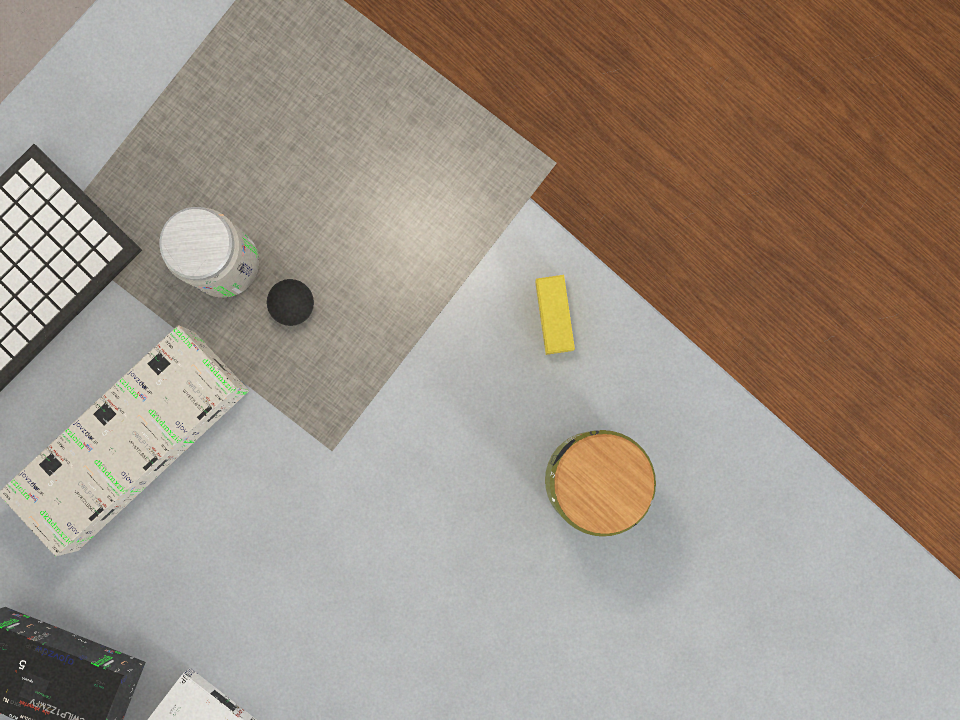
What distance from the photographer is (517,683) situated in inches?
49.63

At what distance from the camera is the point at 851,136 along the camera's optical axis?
6.912 ft

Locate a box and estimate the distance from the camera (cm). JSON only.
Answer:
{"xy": [123, 442], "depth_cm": 120.5}

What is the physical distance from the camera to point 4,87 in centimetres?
194.2

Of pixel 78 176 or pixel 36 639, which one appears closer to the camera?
pixel 36 639

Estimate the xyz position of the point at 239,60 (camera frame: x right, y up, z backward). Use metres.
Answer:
(-0.210, 0.261, -1.292)

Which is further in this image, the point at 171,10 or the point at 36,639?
the point at 171,10

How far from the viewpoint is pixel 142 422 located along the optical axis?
1206 millimetres

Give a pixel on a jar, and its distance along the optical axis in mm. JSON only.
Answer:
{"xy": [209, 252], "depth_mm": 1153}

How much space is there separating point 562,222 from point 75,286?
96.6cm

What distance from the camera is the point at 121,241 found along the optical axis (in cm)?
126.9

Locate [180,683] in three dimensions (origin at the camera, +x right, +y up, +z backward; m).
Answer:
(-0.249, -0.269, -1.233)

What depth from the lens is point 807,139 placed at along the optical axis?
2107 millimetres

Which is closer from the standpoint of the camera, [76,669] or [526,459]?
[76,669]

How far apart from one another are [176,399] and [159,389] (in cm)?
1.6

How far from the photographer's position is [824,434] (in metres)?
2.08

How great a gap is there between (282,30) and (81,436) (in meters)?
0.39

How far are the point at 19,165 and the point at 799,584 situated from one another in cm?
75.8

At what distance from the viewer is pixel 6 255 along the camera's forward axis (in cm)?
126.9
